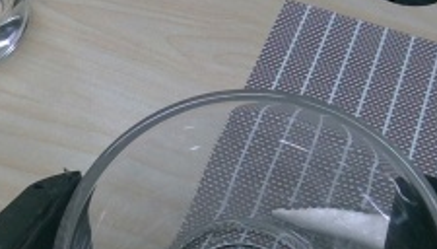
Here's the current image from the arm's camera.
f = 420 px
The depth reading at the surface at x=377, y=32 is 21.0 cm.
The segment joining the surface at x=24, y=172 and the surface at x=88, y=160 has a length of 2.8 cm.
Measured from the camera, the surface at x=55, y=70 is 20.3 cm away.
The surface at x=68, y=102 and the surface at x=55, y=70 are 2.0 cm apart.
